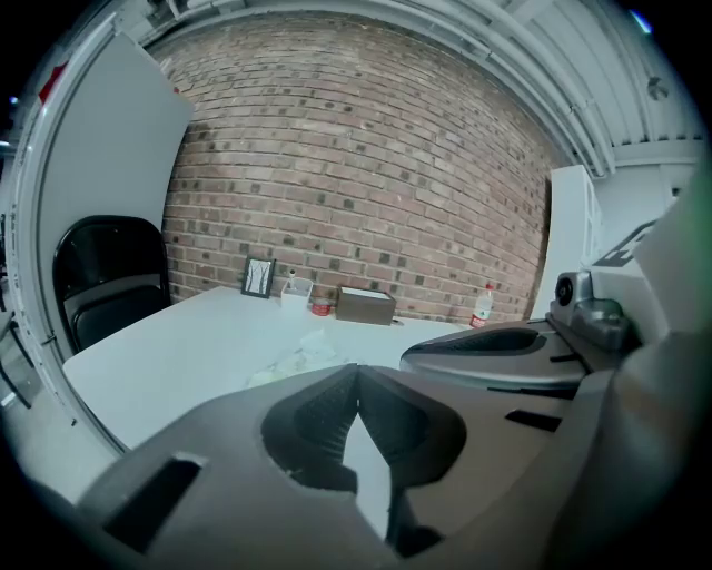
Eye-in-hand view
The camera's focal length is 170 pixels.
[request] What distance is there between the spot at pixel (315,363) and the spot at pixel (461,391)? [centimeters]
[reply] 20.4
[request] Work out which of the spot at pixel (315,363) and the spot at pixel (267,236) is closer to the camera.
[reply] spot at pixel (315,363)
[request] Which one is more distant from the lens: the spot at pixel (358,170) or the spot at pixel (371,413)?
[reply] spot at pixel (358,170)
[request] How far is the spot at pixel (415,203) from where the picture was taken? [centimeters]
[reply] 62.8
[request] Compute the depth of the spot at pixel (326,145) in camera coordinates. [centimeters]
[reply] 53.2
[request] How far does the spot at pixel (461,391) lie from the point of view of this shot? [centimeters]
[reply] 5.5
